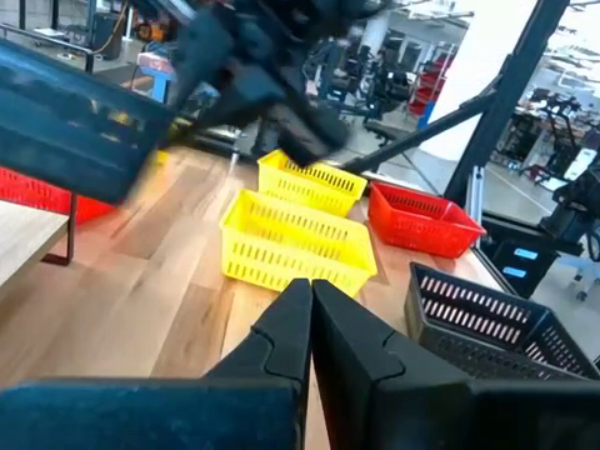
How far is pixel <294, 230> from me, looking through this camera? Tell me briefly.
Pixel <294, 230> has a depth from the camera of 49 centimeters.

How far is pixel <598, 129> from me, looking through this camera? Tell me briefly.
Pixel <598, 129> has a depth from the camera of 339 centimeters.

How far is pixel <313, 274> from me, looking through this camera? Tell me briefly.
Pixel <313, 274> has a depth from the camera of 39 centimeters.

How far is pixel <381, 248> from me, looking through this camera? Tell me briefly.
Pixel <381, 248> has a depth from the camera of 58 centimeters.

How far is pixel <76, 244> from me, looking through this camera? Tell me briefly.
Pixel <76, 244> has a depth from the camera of 38 centimeters.

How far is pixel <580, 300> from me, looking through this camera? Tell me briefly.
Pixel <580, 300> has a depth from the camera of 235 centimeters.

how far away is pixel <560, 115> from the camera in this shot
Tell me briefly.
From the lens, pixel <560, 115> is about 341 centimeters away.

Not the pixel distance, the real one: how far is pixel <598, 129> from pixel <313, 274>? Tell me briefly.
Pixel <313, 274> lies at a distance from pixel <598, 129> of about 393 centimeters.

